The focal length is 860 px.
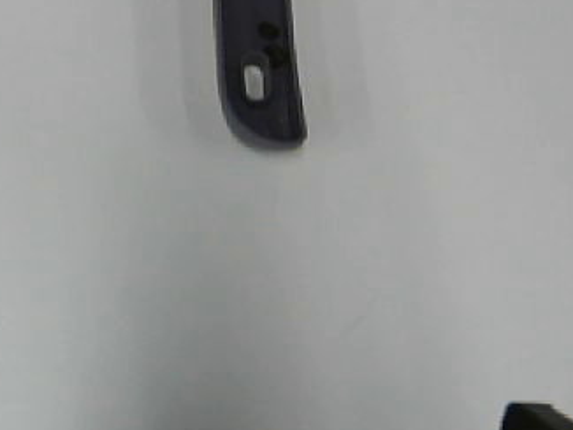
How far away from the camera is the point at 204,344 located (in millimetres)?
310

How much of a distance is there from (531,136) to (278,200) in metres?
0.099

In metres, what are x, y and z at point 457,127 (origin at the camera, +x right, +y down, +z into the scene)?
(0.064, -0.033, 0.339)

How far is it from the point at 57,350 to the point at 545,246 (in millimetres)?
183

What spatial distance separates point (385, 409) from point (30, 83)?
178 mm

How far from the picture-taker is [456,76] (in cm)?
34.3

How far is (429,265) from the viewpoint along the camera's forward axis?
0.326 metres

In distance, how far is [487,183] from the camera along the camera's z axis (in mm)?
336

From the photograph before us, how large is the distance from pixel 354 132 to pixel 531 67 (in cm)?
7.4

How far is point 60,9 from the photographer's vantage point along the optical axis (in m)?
0.329

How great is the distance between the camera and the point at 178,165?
1.057 feet

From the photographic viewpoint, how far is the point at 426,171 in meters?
0.334

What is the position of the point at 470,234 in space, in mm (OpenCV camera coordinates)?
(67, 7, 331)

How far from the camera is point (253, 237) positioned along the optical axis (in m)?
0.320

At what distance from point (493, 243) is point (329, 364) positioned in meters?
0.076

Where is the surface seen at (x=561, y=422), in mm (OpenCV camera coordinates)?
(35, 27, 115)

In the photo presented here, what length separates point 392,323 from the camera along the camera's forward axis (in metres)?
0.320

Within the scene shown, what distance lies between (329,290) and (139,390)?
7.8 cm
